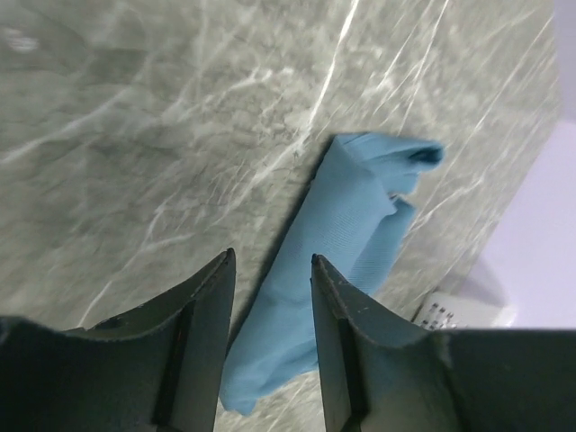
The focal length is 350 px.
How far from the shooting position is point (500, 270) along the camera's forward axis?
70.6cm

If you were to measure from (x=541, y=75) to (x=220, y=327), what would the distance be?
566mm

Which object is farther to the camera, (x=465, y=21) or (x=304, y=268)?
(x=465, y=21)

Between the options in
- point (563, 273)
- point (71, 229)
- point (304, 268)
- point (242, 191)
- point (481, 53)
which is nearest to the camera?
point (71, 229)

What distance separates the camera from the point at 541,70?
1.531 feet

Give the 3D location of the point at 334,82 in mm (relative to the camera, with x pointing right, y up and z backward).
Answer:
(30, 85, -220)

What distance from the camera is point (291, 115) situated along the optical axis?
0.685ft

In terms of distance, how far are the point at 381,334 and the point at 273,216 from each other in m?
0.172

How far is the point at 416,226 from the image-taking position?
41.5 cm

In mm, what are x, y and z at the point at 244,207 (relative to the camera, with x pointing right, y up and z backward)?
(-26, 7, -217)

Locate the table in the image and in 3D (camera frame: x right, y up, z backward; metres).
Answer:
[272, 261], at (-0.011, -0.032, -0.260)

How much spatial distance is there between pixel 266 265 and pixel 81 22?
17.9 cm

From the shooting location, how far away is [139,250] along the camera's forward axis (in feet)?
0.593

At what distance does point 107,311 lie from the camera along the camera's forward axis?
0.184 meters

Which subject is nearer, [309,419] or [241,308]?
[241,308]

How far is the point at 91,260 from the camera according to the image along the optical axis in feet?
0.543

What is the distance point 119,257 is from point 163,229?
0.025 meters

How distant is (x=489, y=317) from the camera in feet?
1.662
